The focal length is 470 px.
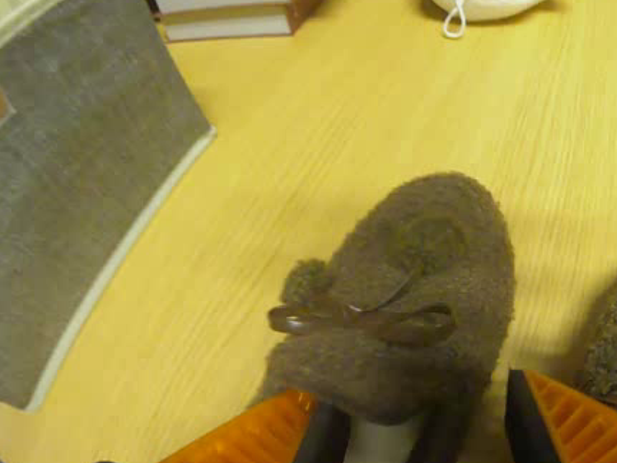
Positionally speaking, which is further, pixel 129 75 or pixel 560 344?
pixel 129 75

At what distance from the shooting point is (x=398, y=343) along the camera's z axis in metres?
0.144

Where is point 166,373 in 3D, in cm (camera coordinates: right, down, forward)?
(-8.3, 8.9, 24.5)

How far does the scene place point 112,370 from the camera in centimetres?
25.6

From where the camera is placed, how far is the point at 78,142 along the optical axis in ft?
0.816

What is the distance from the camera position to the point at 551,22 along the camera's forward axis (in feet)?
1.132

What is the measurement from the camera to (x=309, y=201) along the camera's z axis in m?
0.291

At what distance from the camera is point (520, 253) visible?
0.226 m

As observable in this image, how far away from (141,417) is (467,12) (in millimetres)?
425

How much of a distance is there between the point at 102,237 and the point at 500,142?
0.267 metres

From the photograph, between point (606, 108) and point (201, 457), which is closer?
point (201, 457)

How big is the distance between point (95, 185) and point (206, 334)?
122 millimetres

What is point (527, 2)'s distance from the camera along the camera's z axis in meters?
0.332

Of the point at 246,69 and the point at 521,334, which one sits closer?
the point at 521,334

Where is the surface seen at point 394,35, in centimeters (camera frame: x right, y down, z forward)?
(7.0, -20.2, 38.5)

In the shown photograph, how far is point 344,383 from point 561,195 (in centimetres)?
18.4

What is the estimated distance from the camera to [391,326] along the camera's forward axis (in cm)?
14.8

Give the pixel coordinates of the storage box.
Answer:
(0, 189)
